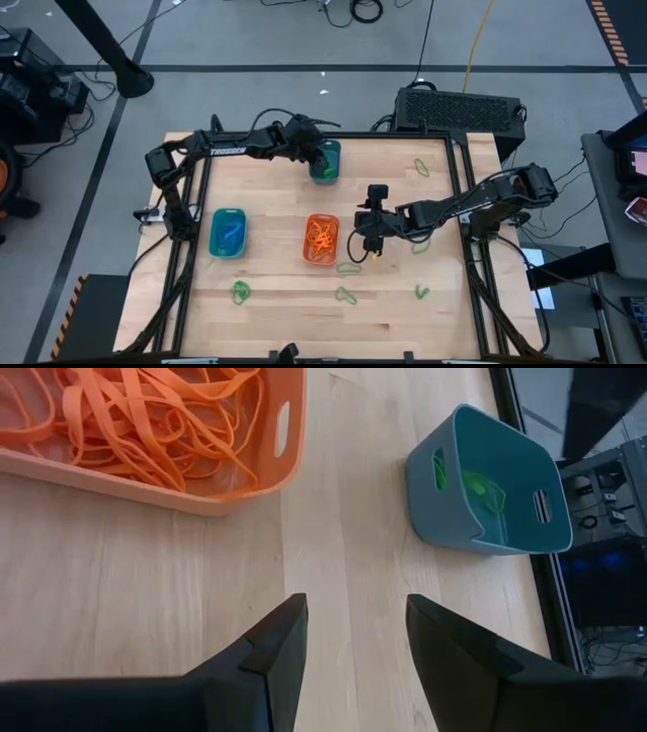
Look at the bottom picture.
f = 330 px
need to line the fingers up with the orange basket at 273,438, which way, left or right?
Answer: left
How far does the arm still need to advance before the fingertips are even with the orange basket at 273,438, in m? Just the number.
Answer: 0.091
